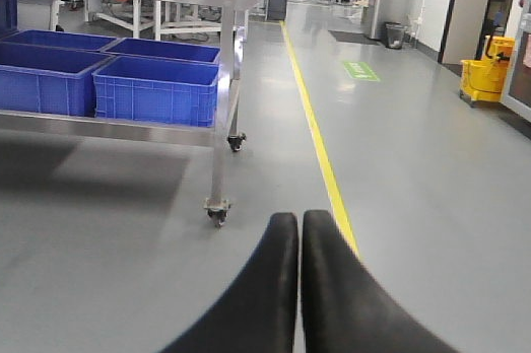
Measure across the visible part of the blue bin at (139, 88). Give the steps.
True span ≈ 39.1 cm
Edge pixels: (96, 84), (215, 95)
Span in pixels = √((215 - 96)² + (95 - 84)²) = 120 px
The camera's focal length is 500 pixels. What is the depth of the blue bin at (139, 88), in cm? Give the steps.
Distance = focal length · true span / span in pixels = 500 · 39.1 / 120 = 162.9 cm
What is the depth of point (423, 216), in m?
2.125
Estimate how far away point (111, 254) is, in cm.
163.1
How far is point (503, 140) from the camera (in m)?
3.195
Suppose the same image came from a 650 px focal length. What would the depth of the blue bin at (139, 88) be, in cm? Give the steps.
Distance = focal length · true span / span in pixels = 650 · 39.1 / 120 = 211.8 cm
